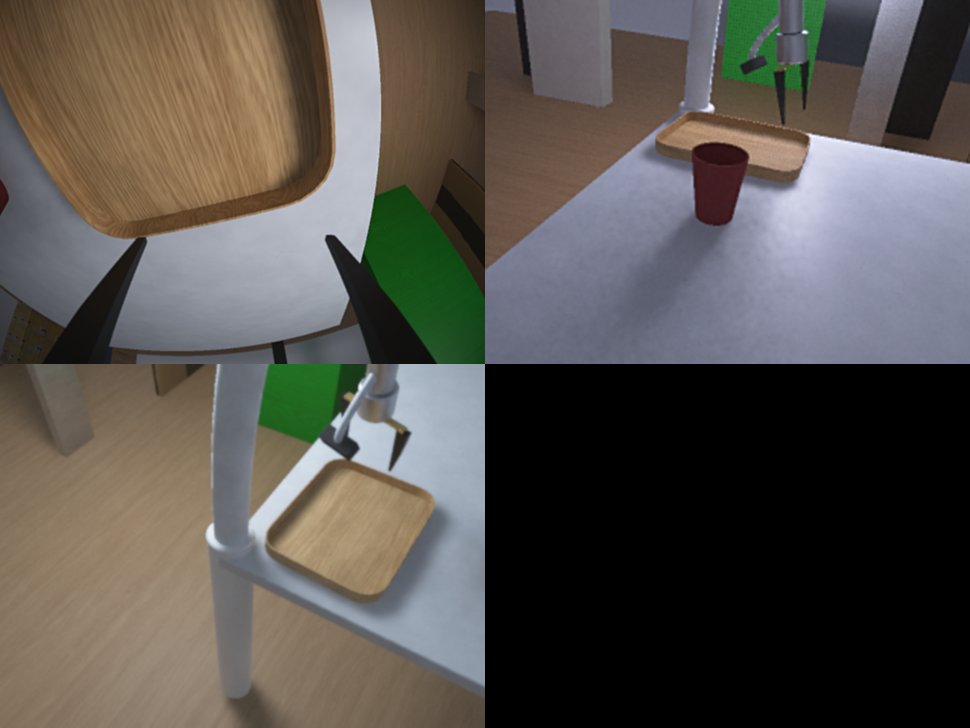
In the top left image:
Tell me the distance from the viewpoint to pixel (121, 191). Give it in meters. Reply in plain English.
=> From where the picture was taken, pixel (121, 191) is about 0.193 meters away.
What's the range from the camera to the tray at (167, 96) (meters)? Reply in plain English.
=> Relative to the camera, the tray at (167, 96) sits at a depth of 0.147 meters.
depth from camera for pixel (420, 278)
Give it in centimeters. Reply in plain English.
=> Along the camera's viewing axis, pixel (420, 278) is 70.8 centimeters out.
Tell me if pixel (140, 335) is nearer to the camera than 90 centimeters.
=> yes
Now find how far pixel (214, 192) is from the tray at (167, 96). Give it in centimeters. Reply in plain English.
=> Straight-line distance, the tray at (167, 96) to pixel (214, 192): 9.4 centimeters.
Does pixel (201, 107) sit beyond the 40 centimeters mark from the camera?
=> no
